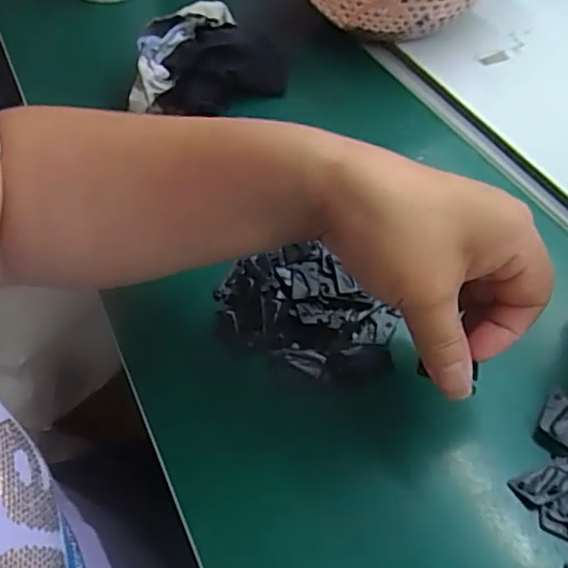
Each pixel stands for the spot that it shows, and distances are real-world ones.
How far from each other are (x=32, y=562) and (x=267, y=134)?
0.643ft

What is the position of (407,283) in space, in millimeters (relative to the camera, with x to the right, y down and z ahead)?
(51, 0, 258)

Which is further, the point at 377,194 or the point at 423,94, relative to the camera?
the point at 423,94

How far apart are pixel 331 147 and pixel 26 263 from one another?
180mm

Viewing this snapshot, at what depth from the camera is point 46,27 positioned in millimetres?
734

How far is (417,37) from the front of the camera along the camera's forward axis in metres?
0.52

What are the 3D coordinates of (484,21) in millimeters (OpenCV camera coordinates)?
(177, -234, 555)

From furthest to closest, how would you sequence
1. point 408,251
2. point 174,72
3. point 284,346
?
point 174,72, point 284,346, point 408,251

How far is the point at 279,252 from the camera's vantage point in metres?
0.39

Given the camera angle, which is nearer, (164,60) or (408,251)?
(408,251)

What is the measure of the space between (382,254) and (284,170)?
0.06 meters

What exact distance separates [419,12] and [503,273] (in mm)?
291

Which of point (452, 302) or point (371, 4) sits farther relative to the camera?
point (371, 4)

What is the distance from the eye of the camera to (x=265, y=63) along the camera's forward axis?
1.615ft

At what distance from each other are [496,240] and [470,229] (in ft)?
0.05

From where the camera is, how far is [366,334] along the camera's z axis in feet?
1.19

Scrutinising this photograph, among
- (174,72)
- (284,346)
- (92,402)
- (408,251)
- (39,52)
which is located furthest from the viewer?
(39,52)

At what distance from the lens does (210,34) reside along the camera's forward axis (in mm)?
493

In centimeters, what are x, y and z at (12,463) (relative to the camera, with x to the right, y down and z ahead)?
(-9.8, 6.5, 20.9)

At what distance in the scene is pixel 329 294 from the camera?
368mm

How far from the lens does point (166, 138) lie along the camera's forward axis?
0.29 meters

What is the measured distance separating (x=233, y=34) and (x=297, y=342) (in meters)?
0.29

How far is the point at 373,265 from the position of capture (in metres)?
0.26
